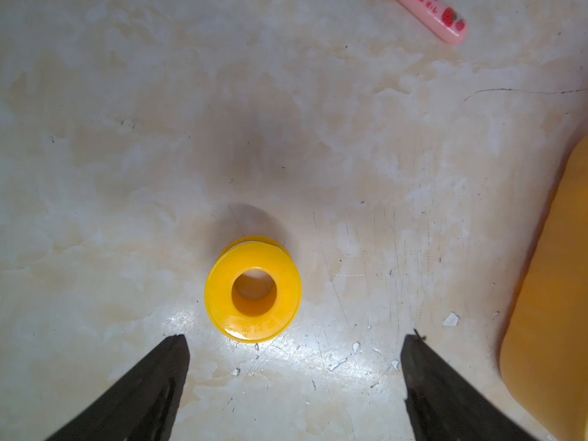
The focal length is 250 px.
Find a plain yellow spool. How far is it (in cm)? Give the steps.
Position in the image: (250, 320)
Edge pixels: (212, 267), (296, 313)
Apparent size = √((296 − 212)² + (313 − 267)²) = 96 px
Actual size ≈ 5.5 cm
Depth = focal length × actual size ÷ apparent size = 250 × 5.5 ÷ 96 = 14.3 cm
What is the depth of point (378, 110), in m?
0.171
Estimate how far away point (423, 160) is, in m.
0.178
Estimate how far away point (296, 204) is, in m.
0.168
